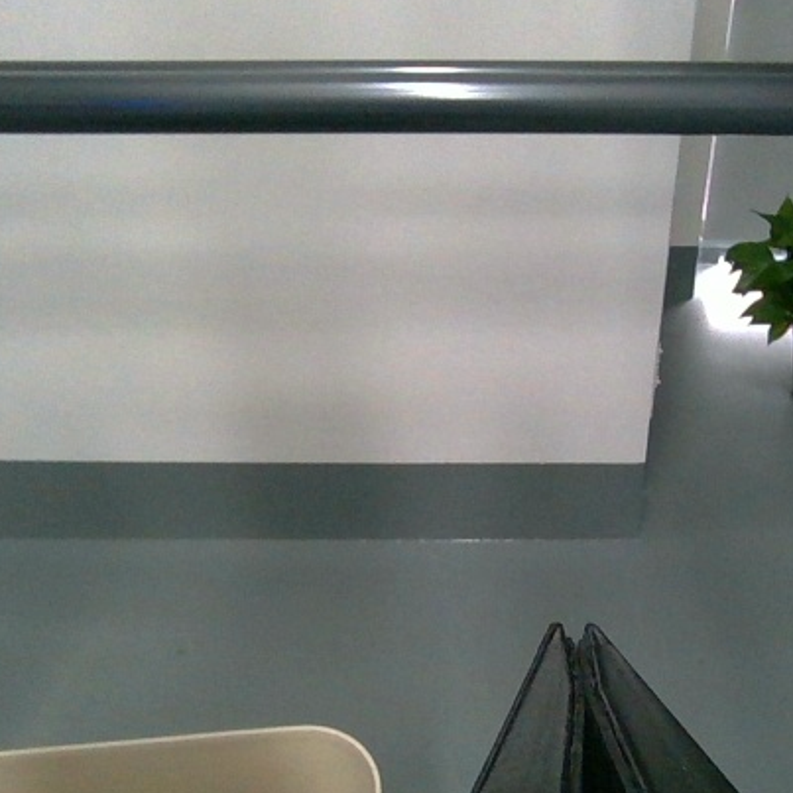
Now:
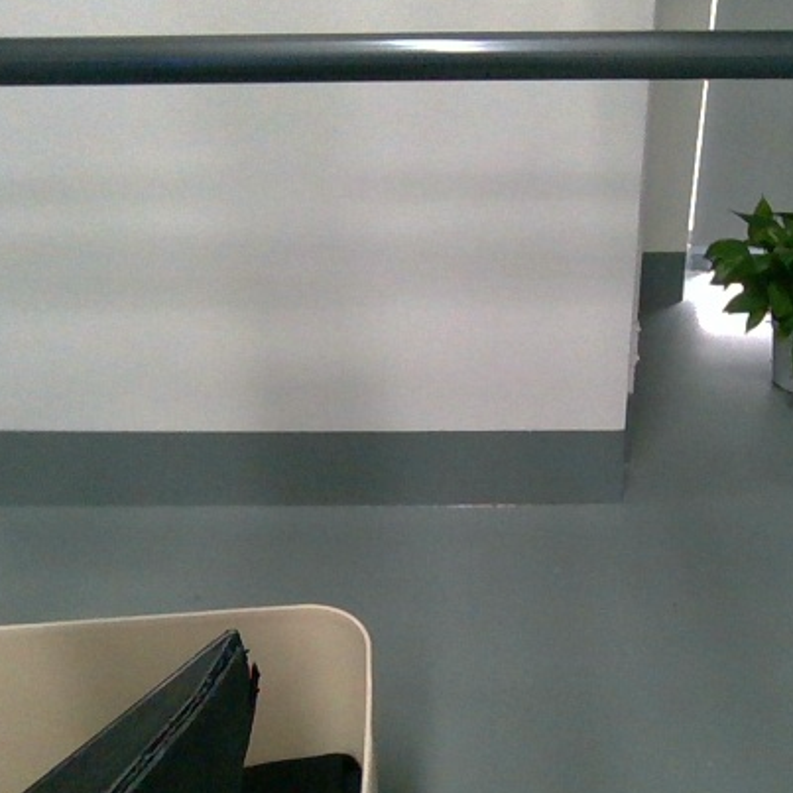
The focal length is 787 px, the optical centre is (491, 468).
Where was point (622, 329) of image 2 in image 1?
[648, 358]
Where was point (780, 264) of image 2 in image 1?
out of view
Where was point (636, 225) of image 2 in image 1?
[664, 243]
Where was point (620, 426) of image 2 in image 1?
[641, 458]
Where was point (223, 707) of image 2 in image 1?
on the gripper
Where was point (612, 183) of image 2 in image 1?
[643, 201]
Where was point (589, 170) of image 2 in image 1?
[617, 186]
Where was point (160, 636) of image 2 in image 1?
[136, 761]
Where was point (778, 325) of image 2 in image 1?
out of view
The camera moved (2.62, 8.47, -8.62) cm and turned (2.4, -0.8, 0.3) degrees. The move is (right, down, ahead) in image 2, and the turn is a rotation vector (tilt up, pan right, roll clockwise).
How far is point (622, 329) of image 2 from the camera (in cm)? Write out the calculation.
Same point in image 1: (648, 358)
Lens distortion: small
With the camera's turn undone = (648, 358) rotated by (-2.4, 0.8, -0.3) degrees = (658, 390)
Parallax in y = 390 − 329 = 61 px
Pixels from centre = 390 − 468 = -78 px
Depth = (focal length × move down − pixels from centre × move ahead) / parallax = (787 × 8.47 − (-78) × (-8.62)) / 61 = (6665.89 − 672.36) / 61 = 5993.53 / 61 = 98.3 cm
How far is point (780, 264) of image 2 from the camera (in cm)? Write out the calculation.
Same point in image 1: out of view, so can't triangulate
Depth ≈ 129.9 cm
